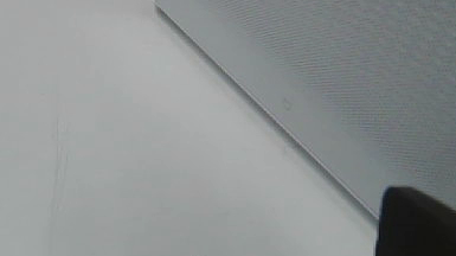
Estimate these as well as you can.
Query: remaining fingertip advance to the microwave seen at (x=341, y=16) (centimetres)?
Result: About 24.0 cm, forward only.
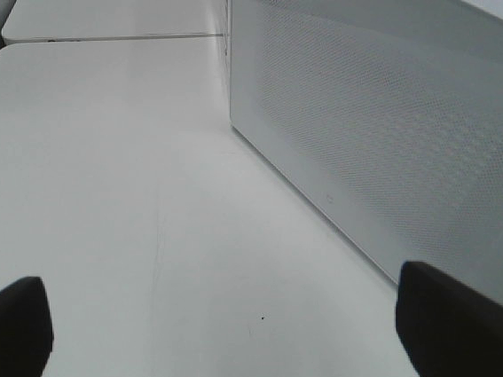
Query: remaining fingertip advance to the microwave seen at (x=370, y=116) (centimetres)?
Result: About 23.8 cm, forward only.
